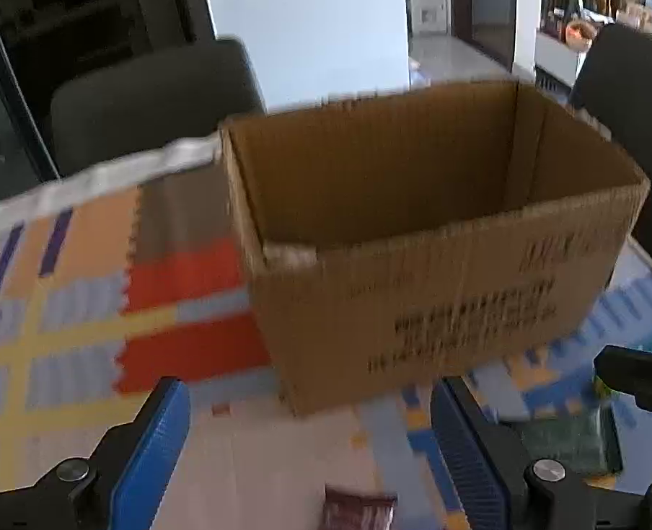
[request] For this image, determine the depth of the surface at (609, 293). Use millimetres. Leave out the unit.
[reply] 334
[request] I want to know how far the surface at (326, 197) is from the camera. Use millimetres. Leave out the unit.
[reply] 343
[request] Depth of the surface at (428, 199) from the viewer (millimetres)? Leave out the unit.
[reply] 368
